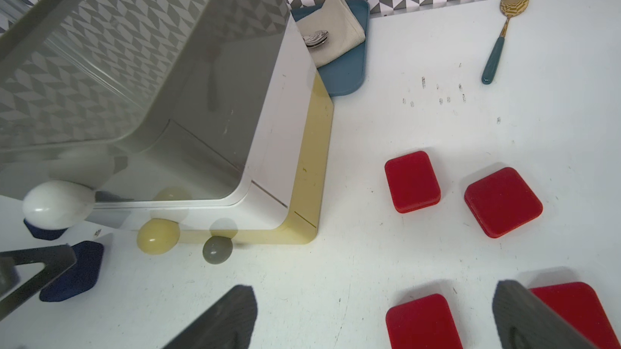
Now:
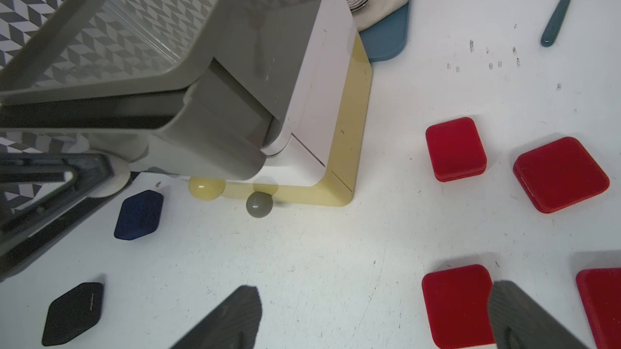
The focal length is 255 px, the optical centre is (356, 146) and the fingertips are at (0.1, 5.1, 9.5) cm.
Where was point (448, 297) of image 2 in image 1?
[411, 329]
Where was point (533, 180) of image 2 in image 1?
[481, 207]
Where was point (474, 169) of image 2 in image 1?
[430, 200]
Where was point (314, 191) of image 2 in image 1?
[276, 232]
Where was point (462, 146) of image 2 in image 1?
[418, 178]
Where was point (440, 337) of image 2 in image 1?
out of view
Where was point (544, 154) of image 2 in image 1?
[489, 183]
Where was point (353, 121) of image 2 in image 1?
[316, 157]
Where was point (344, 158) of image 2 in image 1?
[307, 196]
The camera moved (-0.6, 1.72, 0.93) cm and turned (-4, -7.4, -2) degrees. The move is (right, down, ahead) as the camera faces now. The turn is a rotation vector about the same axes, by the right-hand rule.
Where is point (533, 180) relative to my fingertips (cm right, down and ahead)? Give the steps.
Same point in image 1: (481, 207)
Lens distortion: small, but non-square pixels can throw off triangulation
Depth by eye ≈ 23.8 cm
Right of the camera ≈ 16.3 cm
Down from the camera ≈ 2.9 cm
From the fingertips = (right, down, depth) - fingertips = (16.3, 2.9, 23.8) - (0.1, 5.1, 9.5) = (16.2, -2.2, 14.3) cm
Would closing now pinch that exact spot? no
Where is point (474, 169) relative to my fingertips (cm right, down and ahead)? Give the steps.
Same point in image 1: (430, 200)
Lens distortion: small, but non-square pixels can throw off triangulation
Depth by eye ≈ 25.8 cm
Right of the camera ≈ 11.8 cm
Down from the camera ≈ 2.1 cm
From the fingertips = (right, down, depth) - fingertips = (11.8, 2.1, 25.8) - (0.1, 5.1, 9.5) = (11.7, -3.0, 16.3) cm
Would closing now pinch that exact spot? no
